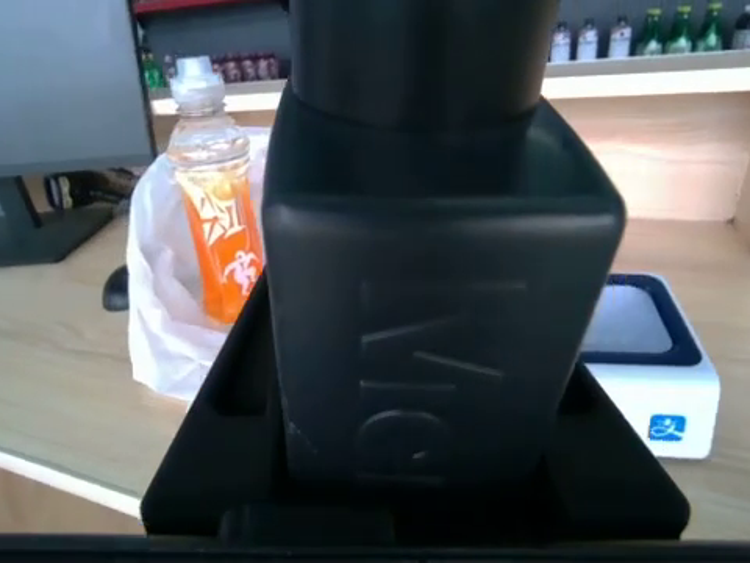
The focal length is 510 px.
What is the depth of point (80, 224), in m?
0.74
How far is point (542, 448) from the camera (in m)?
0.07
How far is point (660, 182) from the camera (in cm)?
57.4
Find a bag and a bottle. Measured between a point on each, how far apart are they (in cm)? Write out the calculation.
Bag: at (174, 337), depth ~ 39.7 cm
Bottle: at (210, 143), depth ~ 38.7 cm
Offset in the image plane ~ 15.1 cm
Depth offset = 39.7 - 38.7 = 1.0 cm
Distance = sqrt(offset in the image plane**2 + depth offset**2) = sqrt(15.1**2 + 1.0**2) = 15.1 cm
